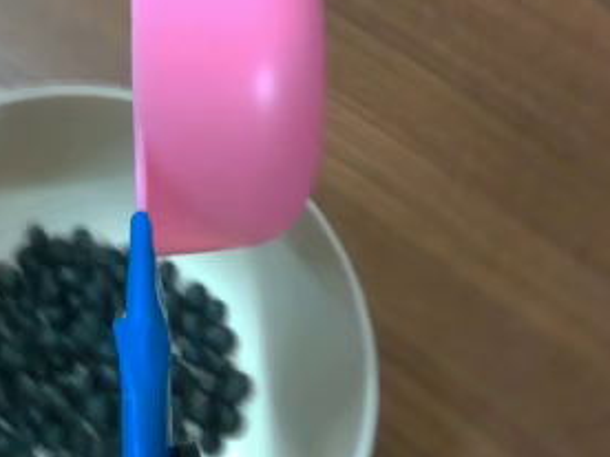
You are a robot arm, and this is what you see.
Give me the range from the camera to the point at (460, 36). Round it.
38 cm.
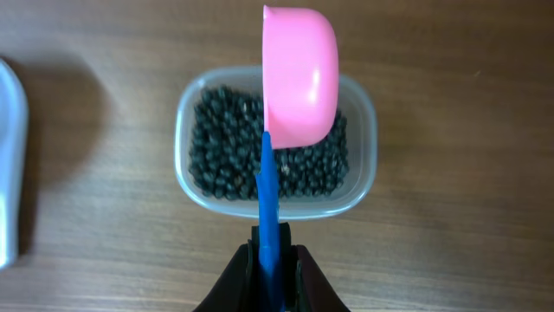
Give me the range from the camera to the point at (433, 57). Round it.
31 cm.
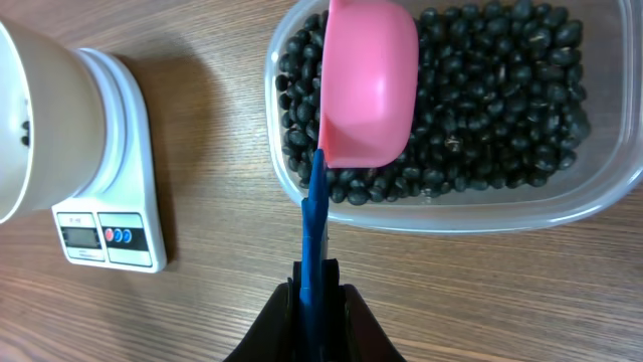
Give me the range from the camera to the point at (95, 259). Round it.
35 cm.
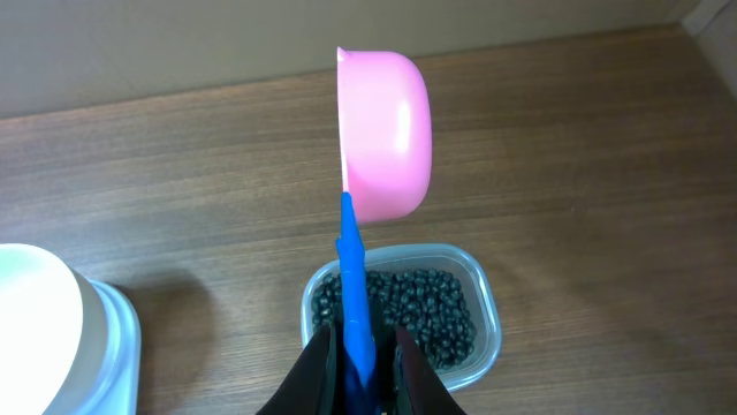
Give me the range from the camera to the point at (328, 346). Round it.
8 cm.
